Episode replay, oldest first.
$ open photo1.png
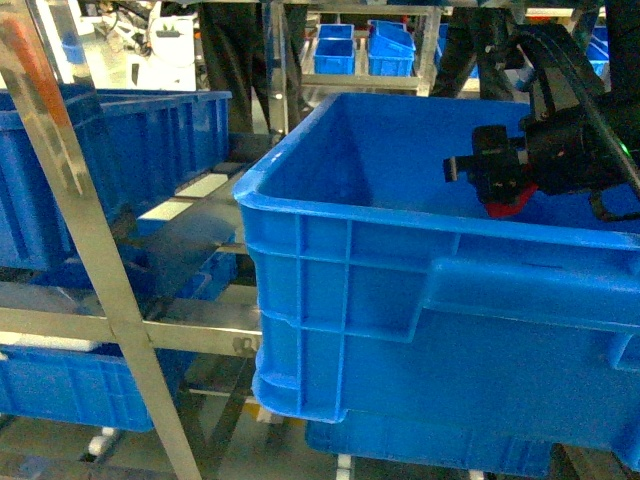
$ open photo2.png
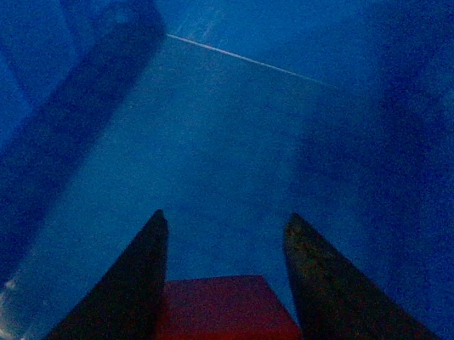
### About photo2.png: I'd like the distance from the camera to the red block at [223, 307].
7.8 cm

